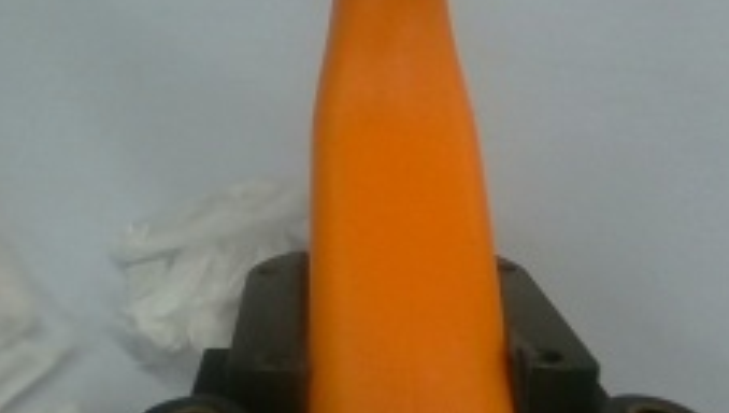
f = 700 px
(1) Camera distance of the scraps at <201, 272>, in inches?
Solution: 6.6 in
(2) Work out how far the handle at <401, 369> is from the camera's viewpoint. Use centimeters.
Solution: 7.8 cm
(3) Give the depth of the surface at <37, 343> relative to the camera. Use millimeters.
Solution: 159 mm
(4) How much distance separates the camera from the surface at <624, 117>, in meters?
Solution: 0.190 m
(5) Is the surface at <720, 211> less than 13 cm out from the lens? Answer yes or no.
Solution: no
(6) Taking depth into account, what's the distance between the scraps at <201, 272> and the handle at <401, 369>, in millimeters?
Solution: 101 mm
